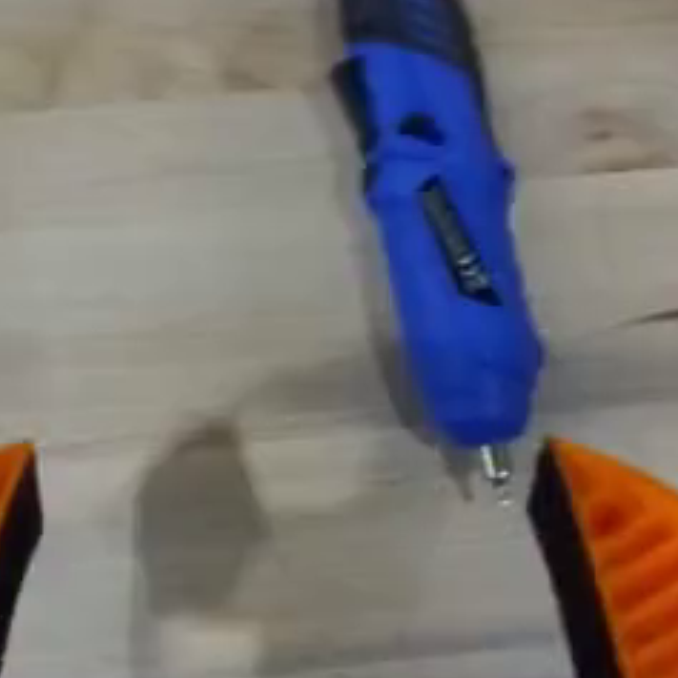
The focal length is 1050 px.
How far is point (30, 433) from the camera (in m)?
0.406
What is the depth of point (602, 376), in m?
0.410
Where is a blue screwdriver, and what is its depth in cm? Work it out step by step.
Location: (407, 75)
Endpoints: (376, 219), (514, 182)
Span in pixels = sqrt((514 - 376)**2 + (219 - 182)**2) = 143 px
Actual span ~ 5.2 cm
Distance = focal length * actual span / span in pixels = 1050 * 5.2 / 143 = 38.2 cm
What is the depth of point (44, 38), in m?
0.414
